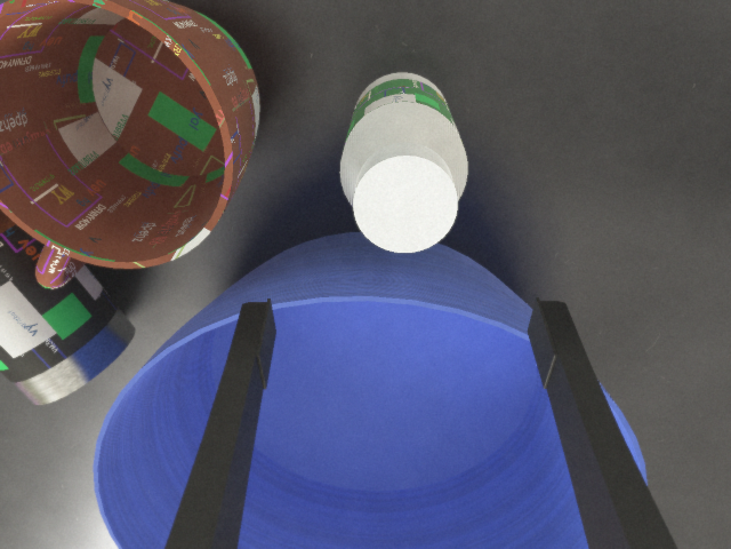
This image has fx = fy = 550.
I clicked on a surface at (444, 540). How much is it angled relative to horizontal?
76°
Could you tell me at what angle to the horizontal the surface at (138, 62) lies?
0°
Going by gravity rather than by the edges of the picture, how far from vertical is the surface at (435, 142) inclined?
22°
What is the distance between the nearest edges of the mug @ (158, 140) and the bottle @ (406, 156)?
33 mm
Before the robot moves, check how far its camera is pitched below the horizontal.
60°
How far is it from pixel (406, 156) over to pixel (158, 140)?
143 mm
